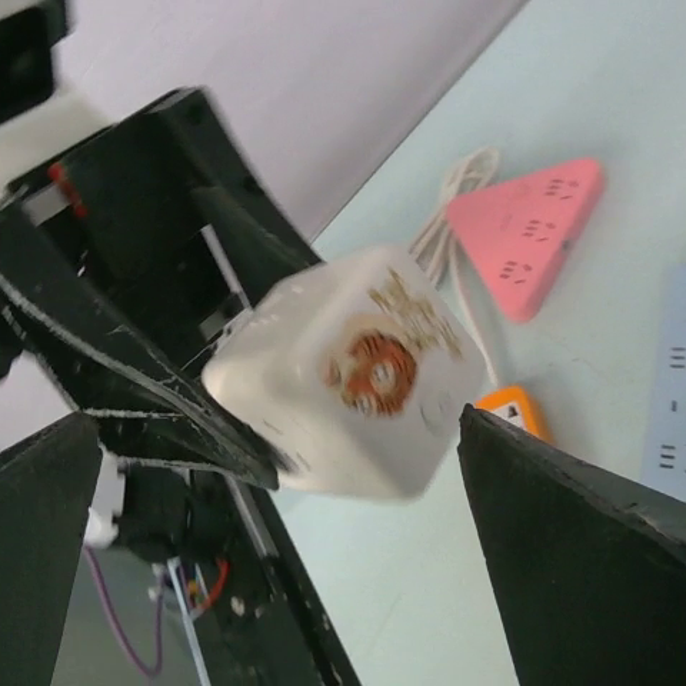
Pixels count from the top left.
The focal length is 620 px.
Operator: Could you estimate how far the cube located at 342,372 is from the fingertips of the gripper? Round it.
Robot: roughly 0.02 m
